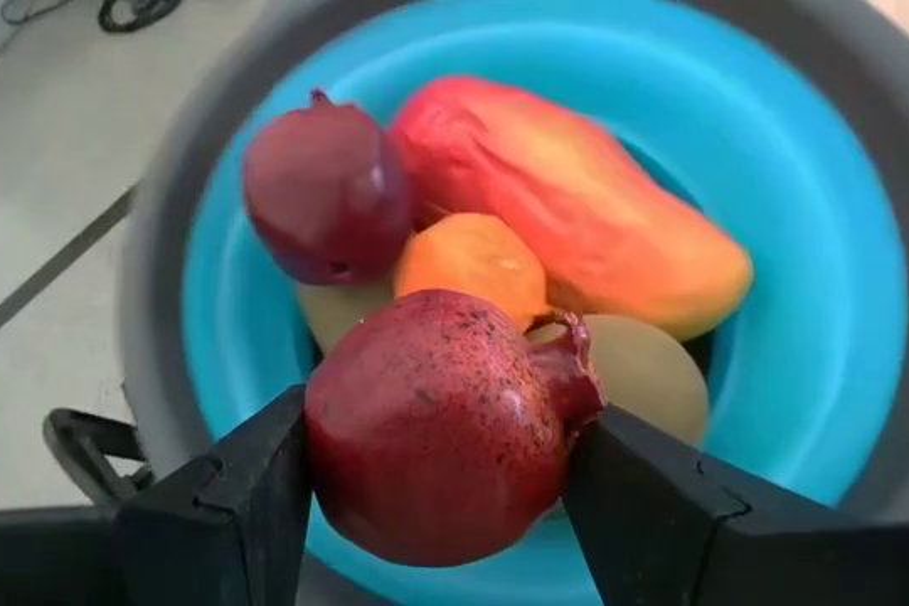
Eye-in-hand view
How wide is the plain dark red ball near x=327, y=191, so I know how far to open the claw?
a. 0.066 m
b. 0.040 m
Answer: b. 0.040 m
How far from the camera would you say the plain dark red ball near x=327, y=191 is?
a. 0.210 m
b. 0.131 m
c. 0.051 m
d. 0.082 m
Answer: b. 0.131 m
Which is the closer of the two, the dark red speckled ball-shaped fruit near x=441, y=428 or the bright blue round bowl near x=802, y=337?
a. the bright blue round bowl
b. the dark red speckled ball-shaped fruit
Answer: b. the dark red speckled ball-shaped fruit
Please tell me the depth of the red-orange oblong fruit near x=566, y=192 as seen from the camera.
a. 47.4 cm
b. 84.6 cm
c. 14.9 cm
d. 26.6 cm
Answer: c. 14.9 cm
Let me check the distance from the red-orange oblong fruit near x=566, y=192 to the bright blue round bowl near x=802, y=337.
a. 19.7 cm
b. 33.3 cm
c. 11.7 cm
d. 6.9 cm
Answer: d. 6.9 cm
